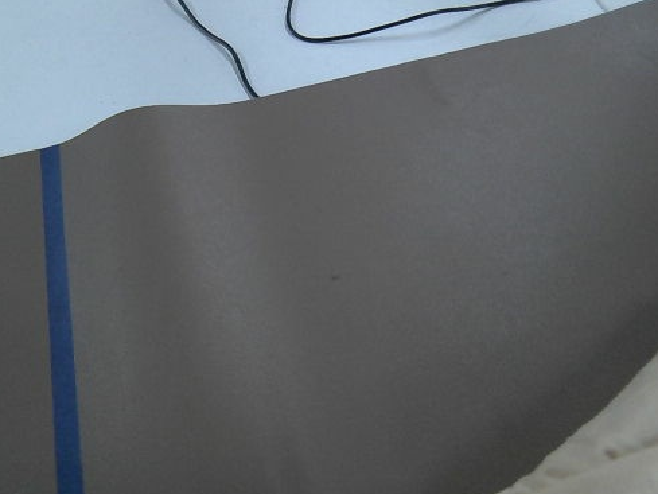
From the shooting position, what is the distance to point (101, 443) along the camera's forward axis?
23.5cm

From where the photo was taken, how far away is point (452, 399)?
24.3 cm

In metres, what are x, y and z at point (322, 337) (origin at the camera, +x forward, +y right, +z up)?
(0.257, -0.003, -0.037)

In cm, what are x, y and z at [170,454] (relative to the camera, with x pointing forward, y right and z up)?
(23.3, -6.0, -7.9)

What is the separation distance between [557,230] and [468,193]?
0.138 feet

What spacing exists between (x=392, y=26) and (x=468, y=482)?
0.39 metres

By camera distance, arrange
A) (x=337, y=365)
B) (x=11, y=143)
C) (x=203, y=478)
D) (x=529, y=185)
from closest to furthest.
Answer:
(x=203, y=478) < (x=337, y=365) < (x=529, y=185) < (x=11, y=143)

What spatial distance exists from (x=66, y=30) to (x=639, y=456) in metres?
0.52

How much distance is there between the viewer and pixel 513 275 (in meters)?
0.27

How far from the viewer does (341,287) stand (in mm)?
270

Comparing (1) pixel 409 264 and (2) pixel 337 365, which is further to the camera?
(1) pixel 409 264

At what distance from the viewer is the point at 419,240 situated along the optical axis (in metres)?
0.28

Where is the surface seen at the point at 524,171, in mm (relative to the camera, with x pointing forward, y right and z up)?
(300, 91, 35)

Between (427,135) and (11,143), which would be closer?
(427,135)

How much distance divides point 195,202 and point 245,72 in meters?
0.23

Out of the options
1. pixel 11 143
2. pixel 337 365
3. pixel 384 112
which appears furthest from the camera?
pixel 11 143

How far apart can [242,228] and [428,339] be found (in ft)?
0.32

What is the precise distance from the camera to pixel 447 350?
0.833 ft

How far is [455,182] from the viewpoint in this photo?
0.30 metres

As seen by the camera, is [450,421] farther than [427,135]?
No

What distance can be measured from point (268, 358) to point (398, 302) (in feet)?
0.20

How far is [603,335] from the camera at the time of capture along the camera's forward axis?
0.840 feet

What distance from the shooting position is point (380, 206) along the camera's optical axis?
11.49 inches
